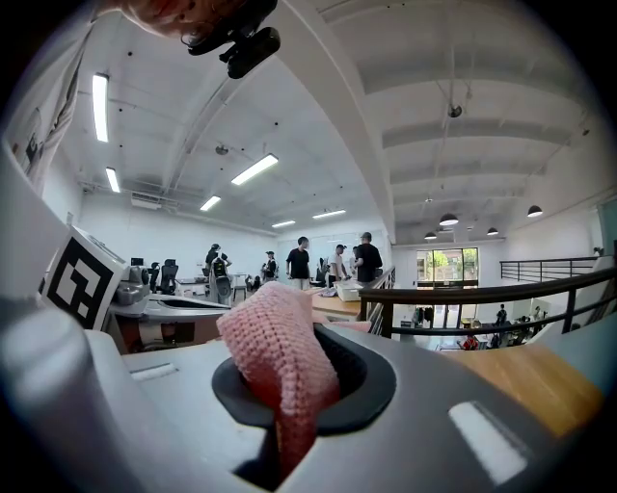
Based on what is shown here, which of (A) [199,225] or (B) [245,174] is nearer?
(B) [245,174]

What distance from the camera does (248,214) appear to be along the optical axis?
234.66 inches

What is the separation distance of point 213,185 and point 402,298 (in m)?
5.429

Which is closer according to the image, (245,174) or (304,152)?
(245,174)

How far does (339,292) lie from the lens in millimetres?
1670

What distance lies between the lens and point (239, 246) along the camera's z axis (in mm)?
5600

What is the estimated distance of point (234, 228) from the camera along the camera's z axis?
558.3 cm

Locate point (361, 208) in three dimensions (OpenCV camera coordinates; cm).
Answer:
(208.6, -162.8, 541.1)

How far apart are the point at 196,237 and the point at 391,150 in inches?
257.25

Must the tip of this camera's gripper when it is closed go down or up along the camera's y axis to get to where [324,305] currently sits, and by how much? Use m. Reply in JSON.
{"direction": "down", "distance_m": 0.509}

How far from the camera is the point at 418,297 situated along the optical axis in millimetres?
675

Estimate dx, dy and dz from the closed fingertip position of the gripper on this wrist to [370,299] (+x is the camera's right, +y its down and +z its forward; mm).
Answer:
(391, 254, 720)

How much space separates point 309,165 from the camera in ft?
11.626

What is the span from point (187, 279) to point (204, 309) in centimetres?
393.3

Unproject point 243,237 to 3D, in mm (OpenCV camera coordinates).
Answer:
(-2694, -524, 5786)

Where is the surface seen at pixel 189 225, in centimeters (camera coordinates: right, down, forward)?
(-422.2, -86.2, 432.4)

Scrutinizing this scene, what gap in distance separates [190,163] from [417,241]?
848.4 cm

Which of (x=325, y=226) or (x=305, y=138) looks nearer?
(x=305, y=138)

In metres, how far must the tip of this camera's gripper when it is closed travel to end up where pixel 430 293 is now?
0.895

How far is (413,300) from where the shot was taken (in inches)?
27.30

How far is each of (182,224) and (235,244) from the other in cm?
211.6

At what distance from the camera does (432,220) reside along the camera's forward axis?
5121 mm

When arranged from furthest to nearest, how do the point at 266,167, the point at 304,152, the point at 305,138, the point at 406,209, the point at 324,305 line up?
the point at 406,209, the point at 304,152, the point at 305,138, the point at 266,167, the point at 324,305

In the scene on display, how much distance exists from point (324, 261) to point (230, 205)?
14.493ft

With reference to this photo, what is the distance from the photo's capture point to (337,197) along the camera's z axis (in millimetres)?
5265

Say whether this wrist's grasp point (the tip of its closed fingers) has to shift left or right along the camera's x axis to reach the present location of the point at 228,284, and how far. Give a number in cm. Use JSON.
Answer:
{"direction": "left", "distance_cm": 174.4}

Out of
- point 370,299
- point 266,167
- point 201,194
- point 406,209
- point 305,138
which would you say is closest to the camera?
point 370,299
